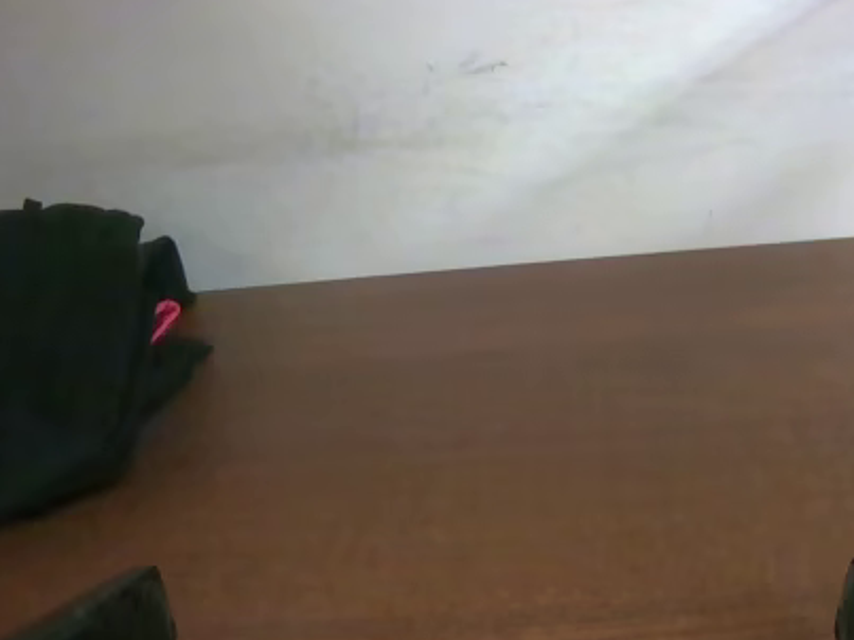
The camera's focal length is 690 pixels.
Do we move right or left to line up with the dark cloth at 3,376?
Left.
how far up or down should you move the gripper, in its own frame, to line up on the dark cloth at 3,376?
10.4 cm down.
